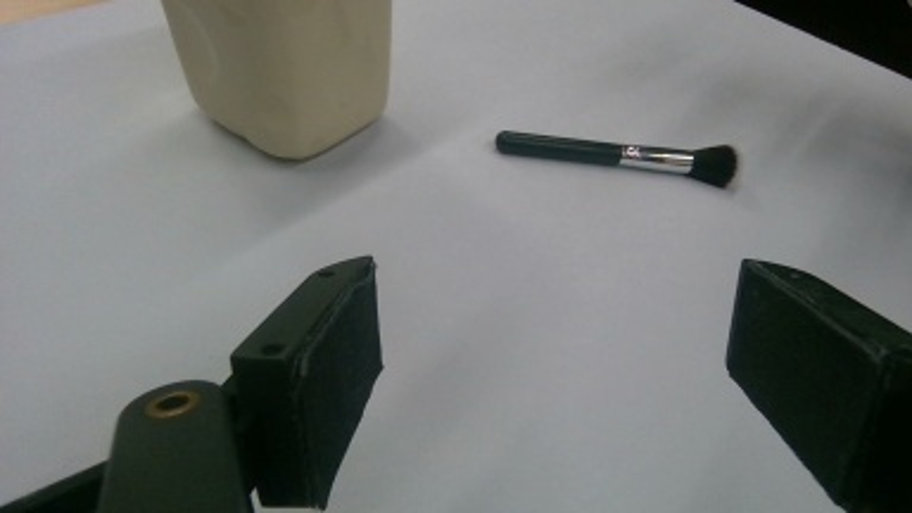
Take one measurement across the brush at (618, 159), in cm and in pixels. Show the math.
Physical size ~ 14.6 cm
Endpoints: (496, 151), (738, 167)
Size in pixels = sqrt((738 - 496)**2 + (167 - 151)**2) = 243 px
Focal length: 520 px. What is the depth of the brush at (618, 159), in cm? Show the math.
Depth = focal length * physical size / size in pixels = 520 * 14.6 / 243 = 31.2 cm
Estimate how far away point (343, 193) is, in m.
0.254
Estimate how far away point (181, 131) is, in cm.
26.0
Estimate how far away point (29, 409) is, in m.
0.166
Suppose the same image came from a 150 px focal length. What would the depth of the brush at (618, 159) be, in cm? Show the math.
Depth = focal length * physical size / size in pixels = 150 * 14.6 / 243 = 9.0 cm
